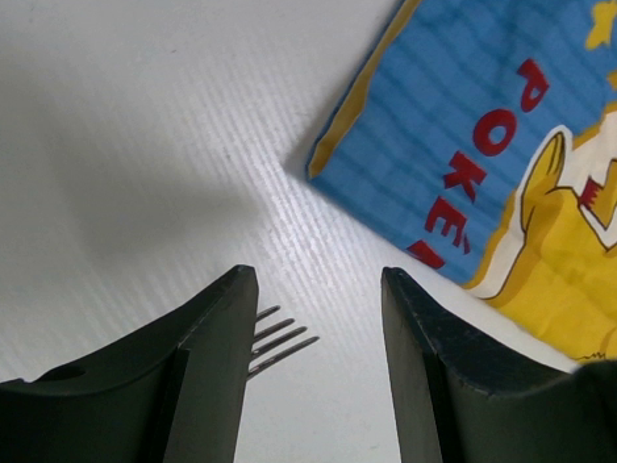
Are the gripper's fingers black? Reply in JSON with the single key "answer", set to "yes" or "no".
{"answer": "yes"}
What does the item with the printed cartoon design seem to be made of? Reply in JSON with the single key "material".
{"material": "fabric"}
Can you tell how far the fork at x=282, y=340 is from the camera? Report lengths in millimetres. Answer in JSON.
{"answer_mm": 193}
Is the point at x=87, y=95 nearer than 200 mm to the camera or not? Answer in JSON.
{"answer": true}
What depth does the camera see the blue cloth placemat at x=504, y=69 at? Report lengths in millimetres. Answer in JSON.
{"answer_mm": 194}
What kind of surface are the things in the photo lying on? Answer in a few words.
A plain, pale, smooth surface
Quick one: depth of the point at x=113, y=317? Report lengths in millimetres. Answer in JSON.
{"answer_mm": 162}
